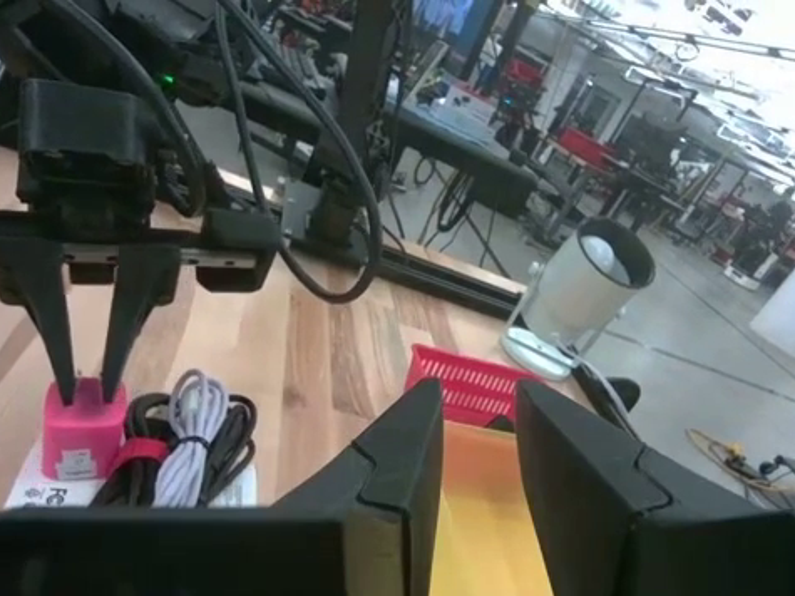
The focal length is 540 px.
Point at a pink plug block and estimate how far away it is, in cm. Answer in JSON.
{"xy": [82, 426], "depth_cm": 25.4}
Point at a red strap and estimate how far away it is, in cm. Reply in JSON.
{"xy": [143, 446], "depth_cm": 27.1}
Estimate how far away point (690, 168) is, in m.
4.666
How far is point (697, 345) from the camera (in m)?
4.087
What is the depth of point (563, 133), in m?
4.883
